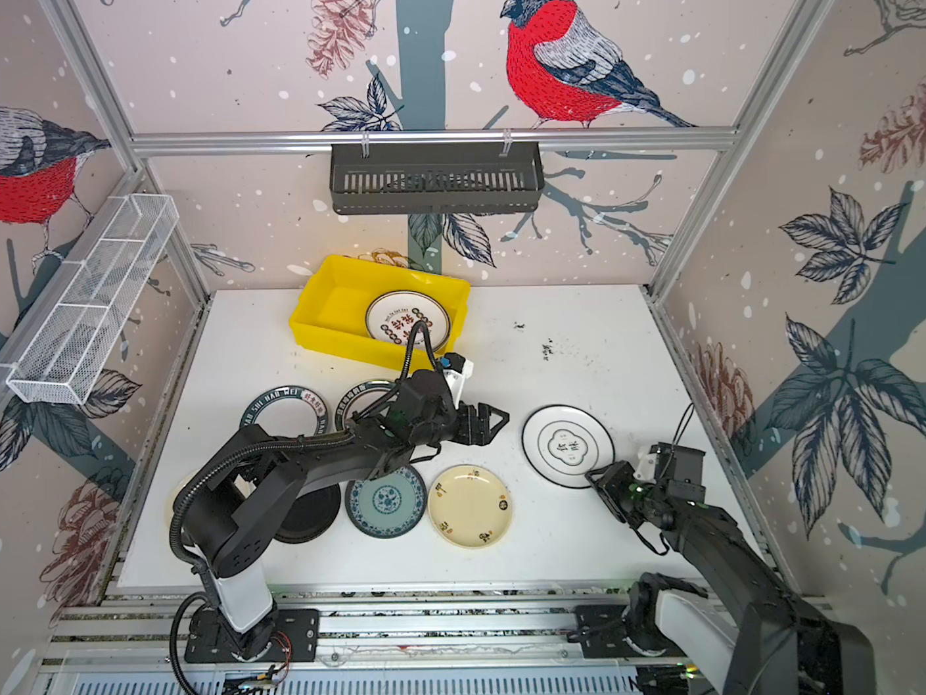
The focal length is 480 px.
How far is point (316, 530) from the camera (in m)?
0.838
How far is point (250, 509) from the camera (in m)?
0.469
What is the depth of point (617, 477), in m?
0.798
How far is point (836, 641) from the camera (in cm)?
41.5
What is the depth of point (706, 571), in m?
0.559
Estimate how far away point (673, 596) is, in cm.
62.9
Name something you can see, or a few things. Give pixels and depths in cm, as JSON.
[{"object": "cream floral round plate", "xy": [470, 504], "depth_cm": 87.5}]
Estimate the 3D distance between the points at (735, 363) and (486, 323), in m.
0.525
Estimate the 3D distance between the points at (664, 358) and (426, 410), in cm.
70.7
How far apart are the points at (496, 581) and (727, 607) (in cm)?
38.1
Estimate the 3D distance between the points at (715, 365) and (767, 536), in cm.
34.9
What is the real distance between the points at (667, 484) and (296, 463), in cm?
53.9
